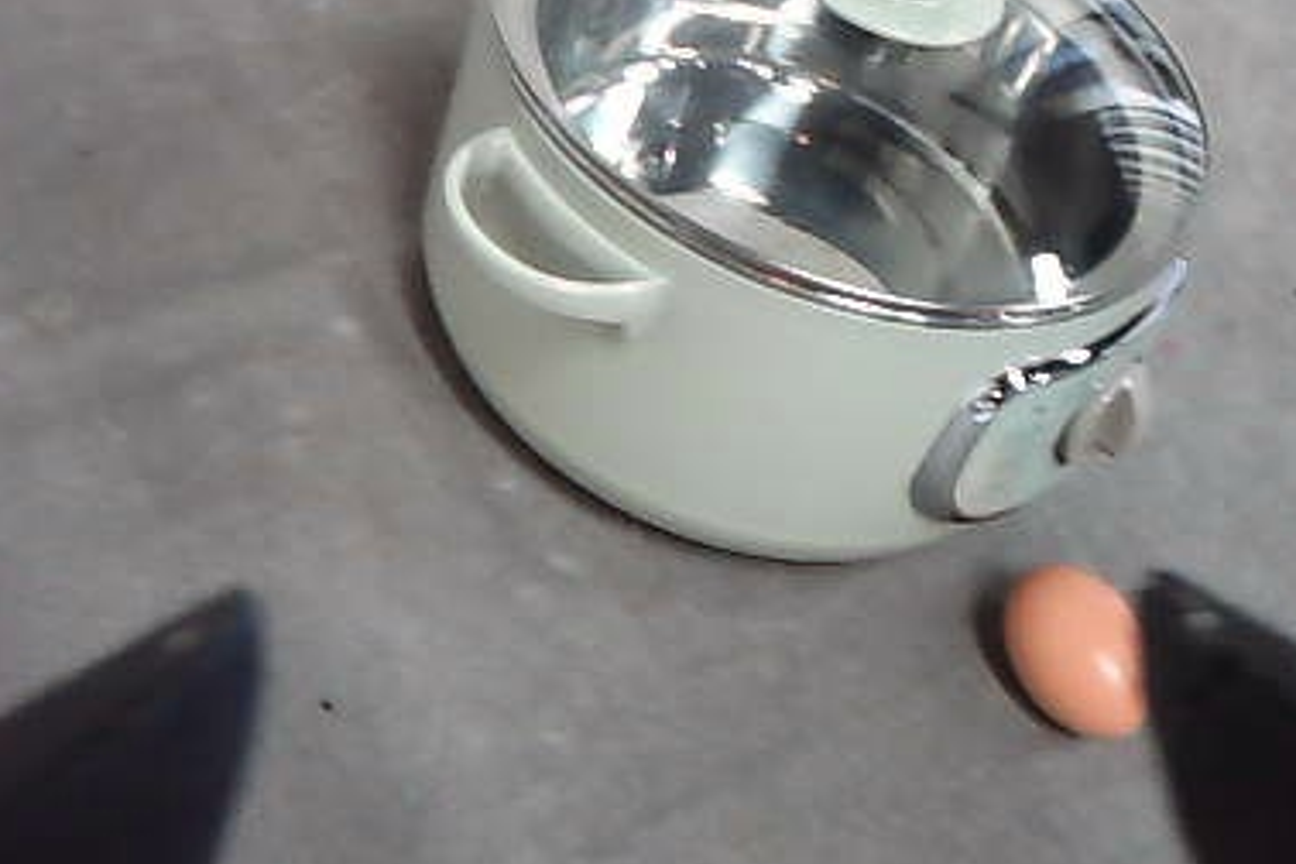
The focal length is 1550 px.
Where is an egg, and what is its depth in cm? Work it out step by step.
Location: (1068, 622)
Edge pixels: (1073, 567), (1073, 732)
Apparent size = 732 - 567 = 165 px
Actual size: about 5.2 cm
Distance from the camera = focal length * actual size / apparent size = 1550 * 5.2 / 165 = 48.8 cm
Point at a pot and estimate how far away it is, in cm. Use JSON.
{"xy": [817, 180], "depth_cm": 59.7}
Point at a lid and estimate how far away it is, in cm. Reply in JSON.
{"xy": [954, 145], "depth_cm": 59.2}
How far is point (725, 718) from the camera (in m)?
0.473
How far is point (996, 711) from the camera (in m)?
0.501
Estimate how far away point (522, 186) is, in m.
0.434
